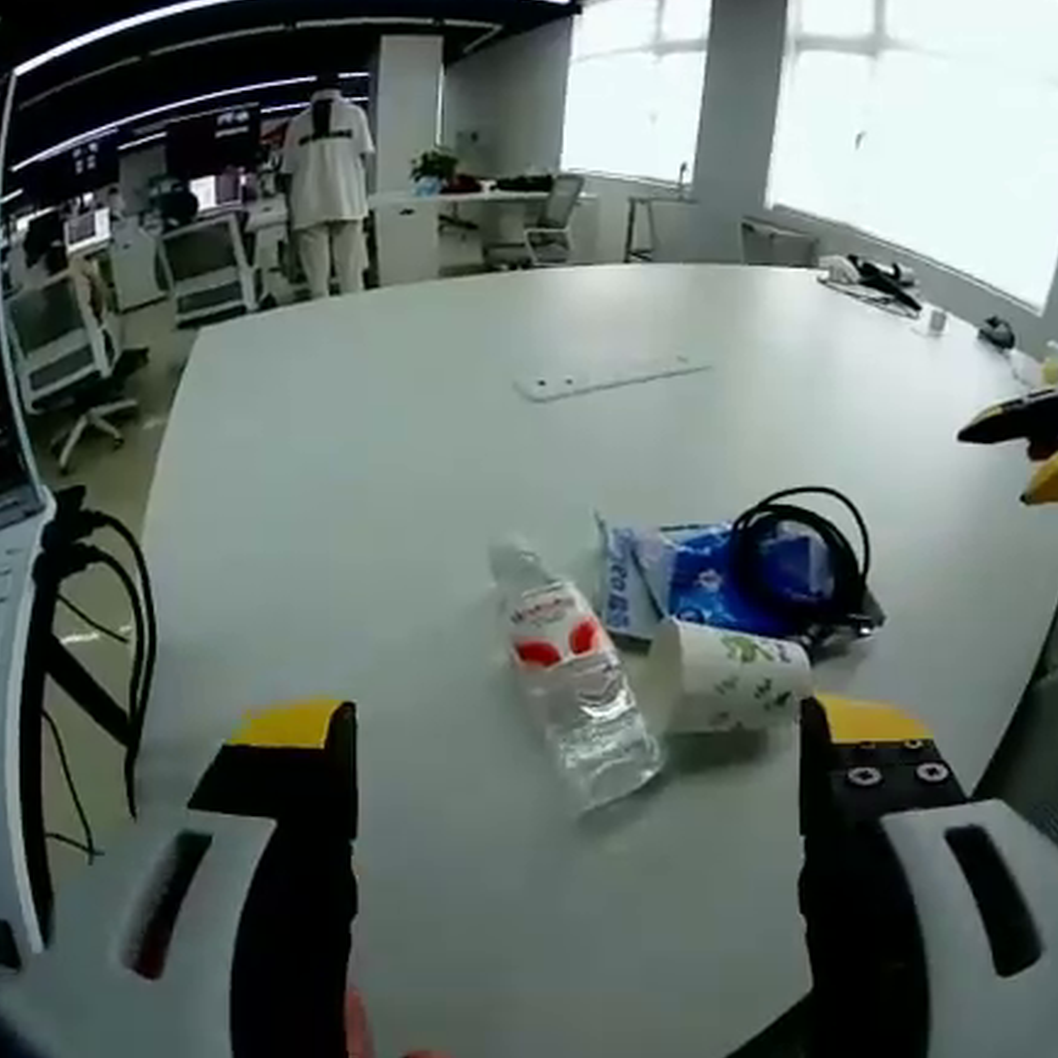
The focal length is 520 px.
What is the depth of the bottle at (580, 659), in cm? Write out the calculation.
Physical size ≈ 5.1 cm
Edge pixels: (524, 686), (613, 645)
Size in pixels = √((613 − 524)² + (686 − 645)²) = 98 px
Depth = focal length × physical size / size in pixels = 520 × 5.1 / 98 = 27.1 cm
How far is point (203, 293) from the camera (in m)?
1.892
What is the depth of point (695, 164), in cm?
295.8
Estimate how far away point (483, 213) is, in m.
3.929
